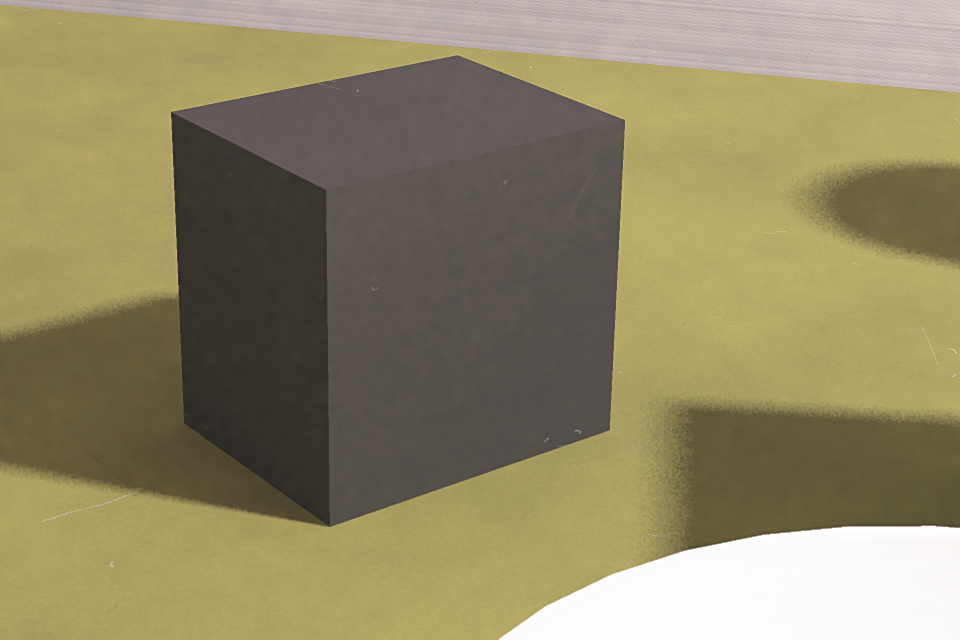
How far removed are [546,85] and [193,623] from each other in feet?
1.027

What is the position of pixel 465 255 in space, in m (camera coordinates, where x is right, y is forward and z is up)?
(-0.003, 0.371, 0.012)

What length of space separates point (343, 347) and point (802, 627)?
10.2 centimetres

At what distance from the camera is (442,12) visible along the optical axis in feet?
2.873

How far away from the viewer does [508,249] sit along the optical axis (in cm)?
37.7

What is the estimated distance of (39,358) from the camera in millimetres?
436

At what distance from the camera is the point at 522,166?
0.372 m

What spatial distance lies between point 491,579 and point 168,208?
196 millimetres

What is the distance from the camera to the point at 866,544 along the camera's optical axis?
29.8 centimetres

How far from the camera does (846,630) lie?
29.8cm

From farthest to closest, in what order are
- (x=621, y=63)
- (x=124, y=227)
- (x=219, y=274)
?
(x=621, y=63)
(x=124, y=227)
(x=219, y=274)

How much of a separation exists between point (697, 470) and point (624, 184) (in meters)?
0.161

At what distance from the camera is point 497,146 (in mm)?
369

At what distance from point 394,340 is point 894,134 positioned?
0.860ft

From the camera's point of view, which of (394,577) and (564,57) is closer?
(394,577)

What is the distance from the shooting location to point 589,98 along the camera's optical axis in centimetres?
61.1

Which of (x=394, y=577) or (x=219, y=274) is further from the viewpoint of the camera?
(x=219, y=274)

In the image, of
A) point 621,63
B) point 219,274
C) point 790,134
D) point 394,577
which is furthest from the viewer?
point 621,63

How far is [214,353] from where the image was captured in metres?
0.392

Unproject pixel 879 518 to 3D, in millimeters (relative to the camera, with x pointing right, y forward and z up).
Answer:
(73, 379, -36)

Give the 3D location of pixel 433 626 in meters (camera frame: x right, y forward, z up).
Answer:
(-0.008, 0.342, -0.051)

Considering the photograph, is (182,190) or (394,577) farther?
(182,190)
